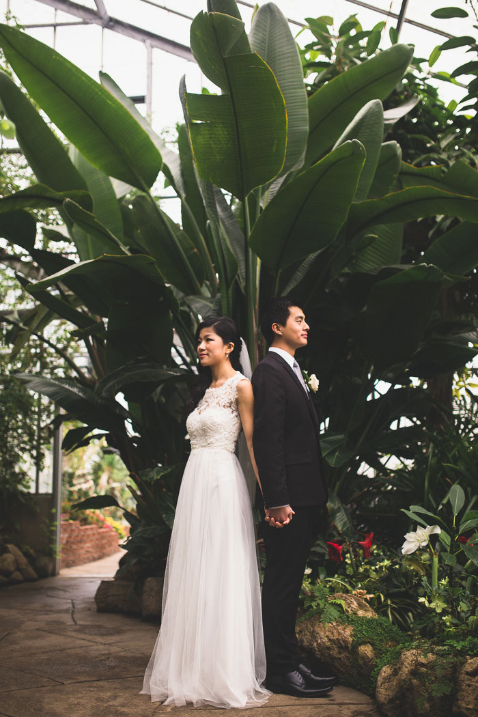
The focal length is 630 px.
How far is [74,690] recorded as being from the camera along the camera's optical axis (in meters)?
2.23

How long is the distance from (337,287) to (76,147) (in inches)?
59.7

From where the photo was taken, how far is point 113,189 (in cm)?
356

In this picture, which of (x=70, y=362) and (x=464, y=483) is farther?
(x=70, y=362)

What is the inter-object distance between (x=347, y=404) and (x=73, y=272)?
1.56m

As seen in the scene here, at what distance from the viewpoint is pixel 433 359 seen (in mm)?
3250

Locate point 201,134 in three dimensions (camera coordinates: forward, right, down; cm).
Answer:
(260, -16, -92)

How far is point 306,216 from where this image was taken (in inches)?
105

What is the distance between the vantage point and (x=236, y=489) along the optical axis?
225 centimetres

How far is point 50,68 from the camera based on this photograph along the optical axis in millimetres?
2768

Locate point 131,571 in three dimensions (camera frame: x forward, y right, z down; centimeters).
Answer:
(415, -71, 141)

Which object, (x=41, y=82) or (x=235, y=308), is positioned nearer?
(x=41, y=82)

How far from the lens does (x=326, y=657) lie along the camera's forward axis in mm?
2307

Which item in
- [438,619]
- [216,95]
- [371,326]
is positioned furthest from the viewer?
[371,326]

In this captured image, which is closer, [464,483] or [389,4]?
[464,483]

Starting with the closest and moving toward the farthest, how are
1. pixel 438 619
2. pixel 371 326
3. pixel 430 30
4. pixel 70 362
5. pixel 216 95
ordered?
pixel 438 619 < pixel 216 95 < pixel 371 326 < pixel 70 362 < pixel 430 30

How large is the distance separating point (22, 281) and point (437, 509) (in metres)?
2.60

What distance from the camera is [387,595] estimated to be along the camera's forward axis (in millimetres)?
2525

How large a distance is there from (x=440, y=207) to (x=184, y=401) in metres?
1.64

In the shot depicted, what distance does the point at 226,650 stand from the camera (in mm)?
2043

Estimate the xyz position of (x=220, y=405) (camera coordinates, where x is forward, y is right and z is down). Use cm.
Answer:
(232, -7, 17)

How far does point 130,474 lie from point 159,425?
0.58 meters

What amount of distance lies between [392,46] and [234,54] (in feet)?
3.06
